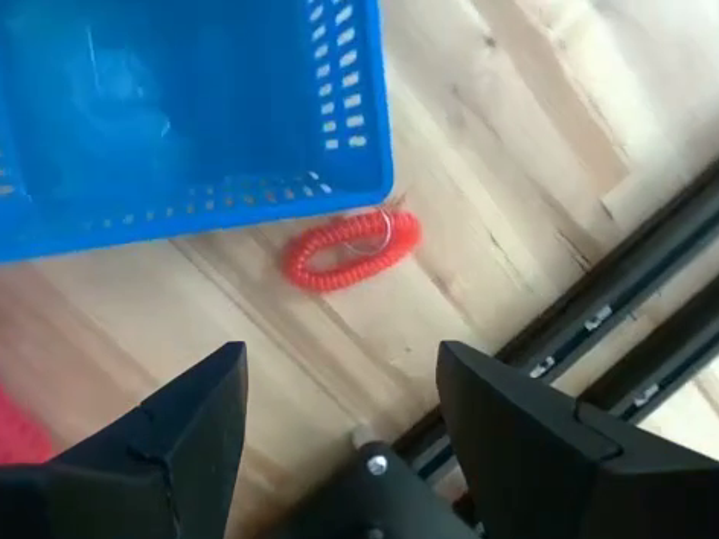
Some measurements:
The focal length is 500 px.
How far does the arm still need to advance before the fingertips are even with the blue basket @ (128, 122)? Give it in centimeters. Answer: The blue basket @ (128, 122) is 11.3 centimeters ahead.
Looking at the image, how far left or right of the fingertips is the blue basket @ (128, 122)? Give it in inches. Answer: I'd say 3.3 inches left.
